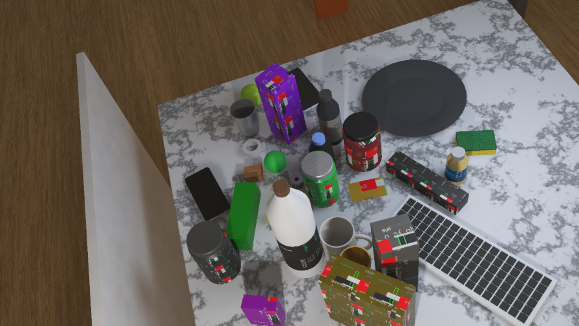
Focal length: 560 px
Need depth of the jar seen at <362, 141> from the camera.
about 1.29 metres
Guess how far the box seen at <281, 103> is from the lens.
about 1.35 metres
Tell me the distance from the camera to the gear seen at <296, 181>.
about 1.38 metres
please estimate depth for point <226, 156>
about 1.49 metres
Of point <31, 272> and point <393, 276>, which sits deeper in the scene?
point <31, 272>
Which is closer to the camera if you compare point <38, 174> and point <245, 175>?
point <245, 175>
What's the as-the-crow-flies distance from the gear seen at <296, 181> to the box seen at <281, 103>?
about 0.19 metres
